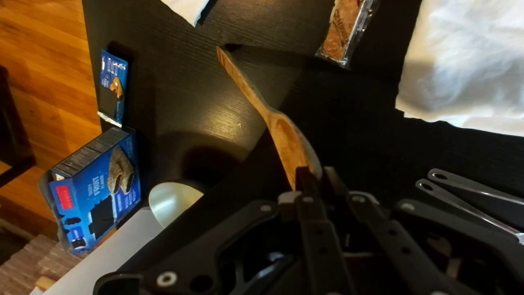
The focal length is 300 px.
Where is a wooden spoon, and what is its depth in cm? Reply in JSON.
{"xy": [295, 150], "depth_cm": 17.4}
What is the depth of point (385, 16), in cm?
32.4
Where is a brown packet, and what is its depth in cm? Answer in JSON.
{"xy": [353, 11], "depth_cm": 31.7}
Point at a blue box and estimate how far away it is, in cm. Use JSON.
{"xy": [95, 185], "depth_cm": 50.5}
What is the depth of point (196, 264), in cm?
9.0
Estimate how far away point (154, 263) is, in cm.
26.9
